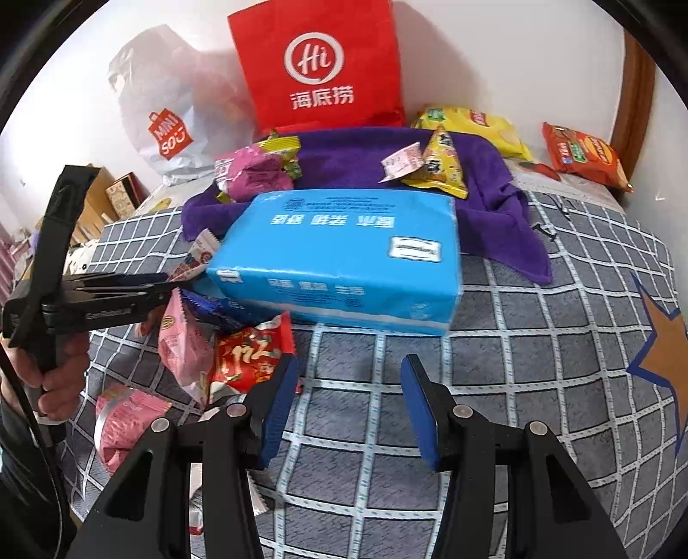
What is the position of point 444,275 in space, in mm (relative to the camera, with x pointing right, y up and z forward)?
(47, 8, 126)

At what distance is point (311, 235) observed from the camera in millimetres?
152

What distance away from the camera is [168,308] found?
0.457 feet

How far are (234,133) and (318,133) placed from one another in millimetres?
149

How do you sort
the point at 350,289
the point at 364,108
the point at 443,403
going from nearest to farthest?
the point at 443,403 → the point at 350,289 → the point at 364,108

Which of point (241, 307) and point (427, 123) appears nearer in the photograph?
point (241, 307)

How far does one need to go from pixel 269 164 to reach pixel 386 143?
0.179 metres

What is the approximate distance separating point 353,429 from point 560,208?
308 millimetres

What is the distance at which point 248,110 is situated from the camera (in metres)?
0.354

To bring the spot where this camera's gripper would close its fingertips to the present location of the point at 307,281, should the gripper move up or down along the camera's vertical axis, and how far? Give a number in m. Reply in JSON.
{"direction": "up", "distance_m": 0.043}

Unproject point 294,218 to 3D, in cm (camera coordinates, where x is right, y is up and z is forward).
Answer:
(-3.5, 4.8, 16.3)

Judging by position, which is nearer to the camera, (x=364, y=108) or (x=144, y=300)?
(x=144, y=300)

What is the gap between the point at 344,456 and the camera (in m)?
0.125

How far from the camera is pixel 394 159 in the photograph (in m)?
0.271

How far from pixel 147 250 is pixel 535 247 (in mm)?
437

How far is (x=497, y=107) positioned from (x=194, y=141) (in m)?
0.524

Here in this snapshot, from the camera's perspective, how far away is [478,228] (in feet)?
0.605

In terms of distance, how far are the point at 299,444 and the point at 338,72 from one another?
406mm

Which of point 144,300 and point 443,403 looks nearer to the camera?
point 443,403

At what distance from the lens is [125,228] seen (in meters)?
0.317

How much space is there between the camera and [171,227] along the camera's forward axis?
29.4cm

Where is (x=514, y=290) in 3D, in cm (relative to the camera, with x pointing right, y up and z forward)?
(12.8, 0.2, 17.6)

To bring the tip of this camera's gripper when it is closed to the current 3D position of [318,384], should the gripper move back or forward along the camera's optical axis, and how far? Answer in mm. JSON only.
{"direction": "forward", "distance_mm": 28}

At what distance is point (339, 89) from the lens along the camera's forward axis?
28.8cm

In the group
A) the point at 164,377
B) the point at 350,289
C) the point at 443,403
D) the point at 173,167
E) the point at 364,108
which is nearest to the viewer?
the point at 443,403

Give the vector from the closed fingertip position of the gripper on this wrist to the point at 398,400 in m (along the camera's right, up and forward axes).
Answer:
(0.028, -0.027, 0.016)

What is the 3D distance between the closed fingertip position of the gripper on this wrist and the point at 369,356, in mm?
36
